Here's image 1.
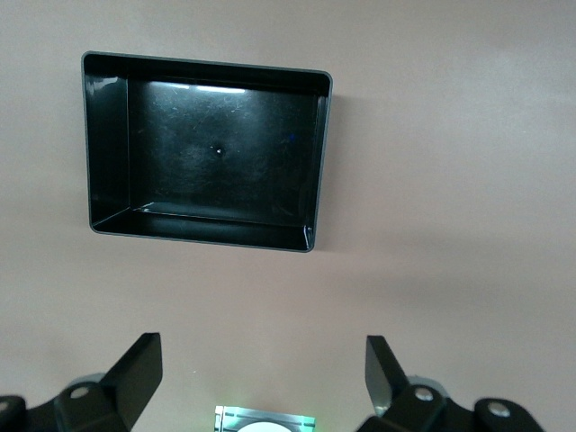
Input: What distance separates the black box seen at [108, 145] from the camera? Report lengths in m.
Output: 0.510 m
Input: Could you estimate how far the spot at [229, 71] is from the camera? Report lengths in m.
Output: 0.469 m
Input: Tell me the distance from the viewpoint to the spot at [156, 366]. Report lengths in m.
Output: 0.146 m
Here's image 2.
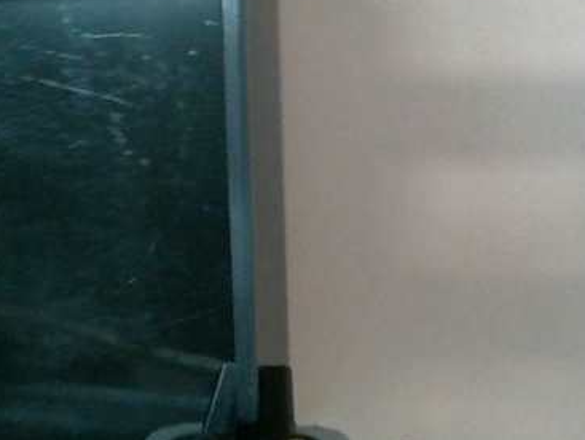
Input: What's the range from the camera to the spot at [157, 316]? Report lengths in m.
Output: 0.238 m
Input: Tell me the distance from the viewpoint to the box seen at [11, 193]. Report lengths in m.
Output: 0.227 m
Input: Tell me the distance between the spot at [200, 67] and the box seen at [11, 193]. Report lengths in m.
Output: 0.086 m
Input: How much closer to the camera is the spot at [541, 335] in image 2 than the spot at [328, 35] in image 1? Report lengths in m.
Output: 0.270 m
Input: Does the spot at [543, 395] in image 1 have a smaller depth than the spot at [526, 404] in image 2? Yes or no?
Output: no
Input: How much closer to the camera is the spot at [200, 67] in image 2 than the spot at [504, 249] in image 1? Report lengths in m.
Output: 0.382 m
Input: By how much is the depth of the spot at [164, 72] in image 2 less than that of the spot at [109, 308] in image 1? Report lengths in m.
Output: 0.420 m
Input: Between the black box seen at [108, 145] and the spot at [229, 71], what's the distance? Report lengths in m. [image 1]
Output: 0.211 m
